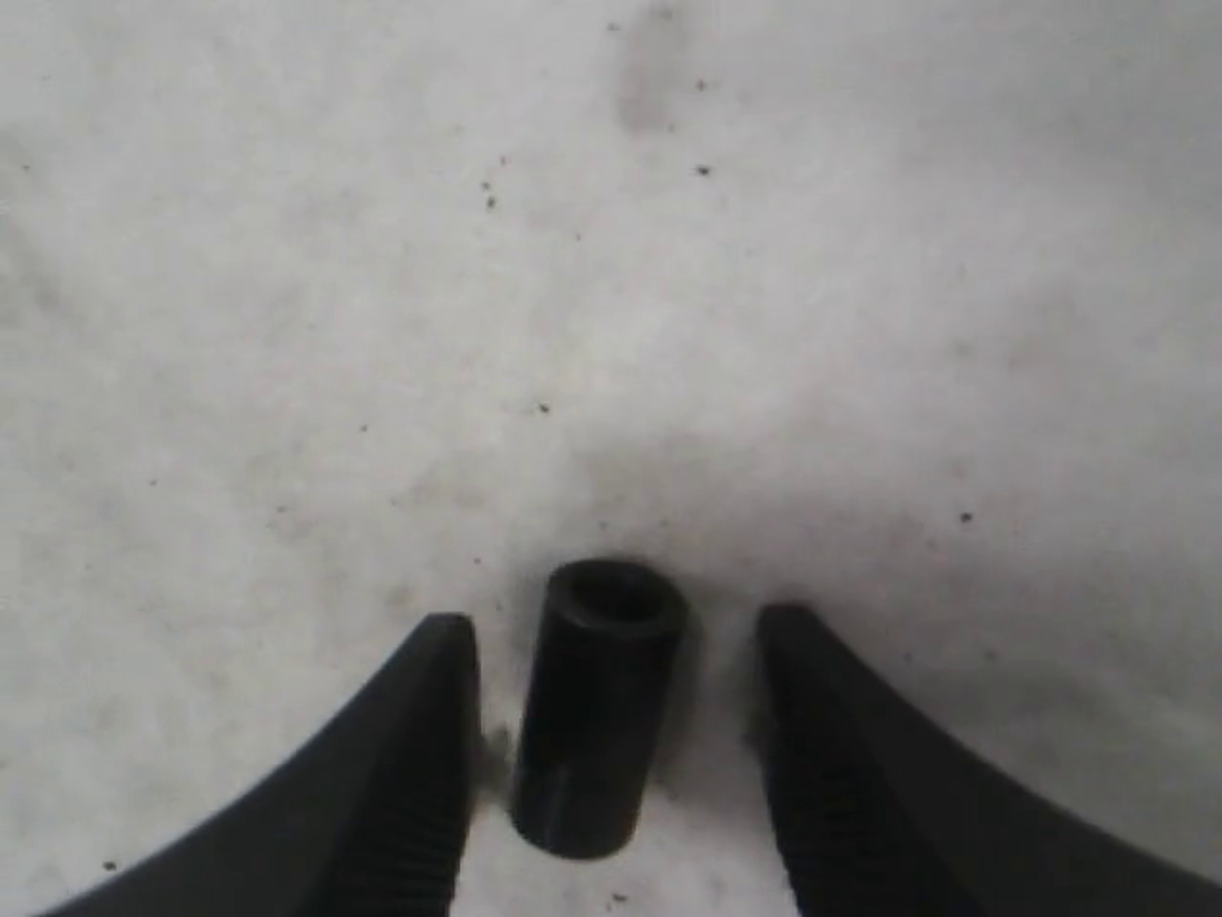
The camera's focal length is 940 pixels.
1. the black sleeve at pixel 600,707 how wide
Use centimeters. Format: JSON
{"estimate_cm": 1.8}
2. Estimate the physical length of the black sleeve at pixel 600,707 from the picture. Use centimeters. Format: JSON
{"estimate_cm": 3.9}
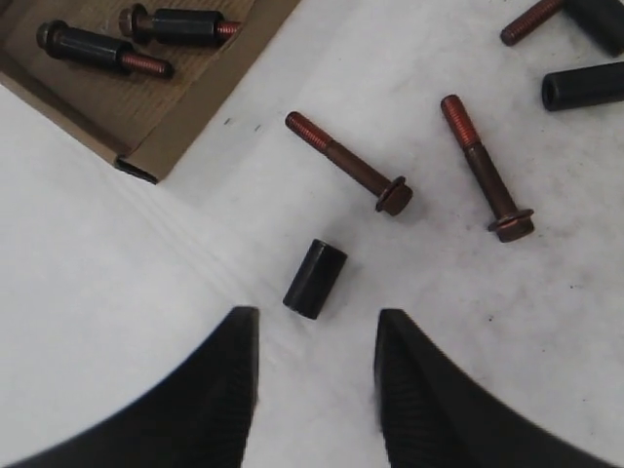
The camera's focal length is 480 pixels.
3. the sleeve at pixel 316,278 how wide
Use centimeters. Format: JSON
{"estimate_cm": 1.8}
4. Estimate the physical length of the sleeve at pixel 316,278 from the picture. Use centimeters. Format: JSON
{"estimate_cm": 3.3}
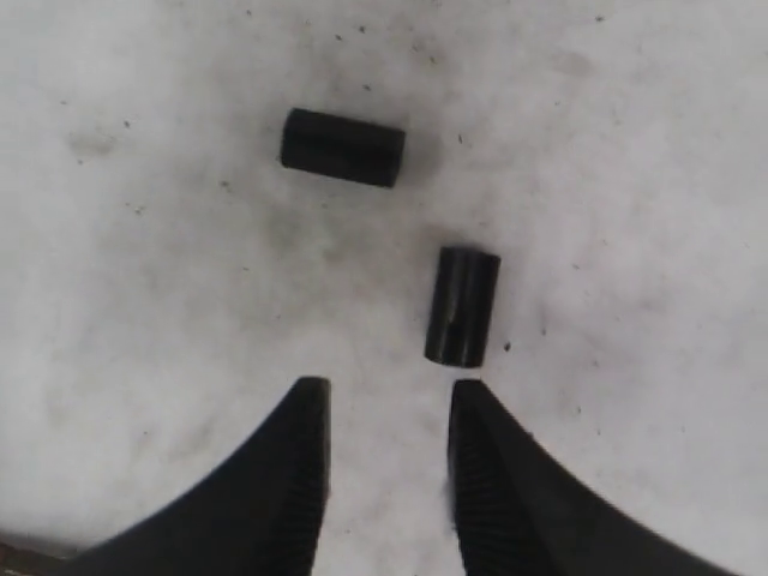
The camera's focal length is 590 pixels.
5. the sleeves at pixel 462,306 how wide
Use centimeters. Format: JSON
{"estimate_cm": 1.7}
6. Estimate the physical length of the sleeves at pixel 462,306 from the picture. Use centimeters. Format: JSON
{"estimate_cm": 3.4}
